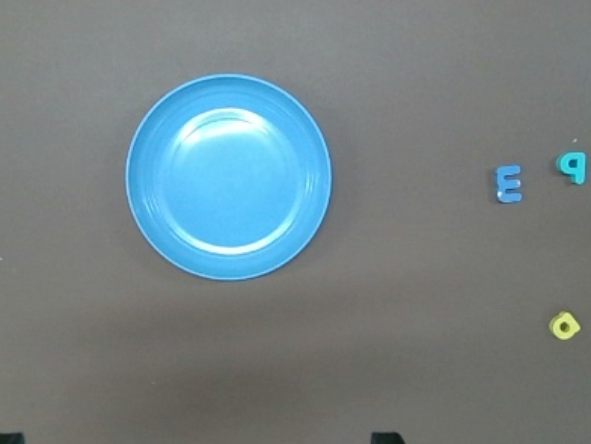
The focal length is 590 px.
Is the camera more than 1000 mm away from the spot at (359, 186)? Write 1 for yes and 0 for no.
0

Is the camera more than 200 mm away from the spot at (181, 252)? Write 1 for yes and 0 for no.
1

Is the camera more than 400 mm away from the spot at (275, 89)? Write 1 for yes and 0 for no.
1

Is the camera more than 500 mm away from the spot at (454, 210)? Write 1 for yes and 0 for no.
1

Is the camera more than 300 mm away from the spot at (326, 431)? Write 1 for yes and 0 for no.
1

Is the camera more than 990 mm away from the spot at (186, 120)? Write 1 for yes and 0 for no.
0

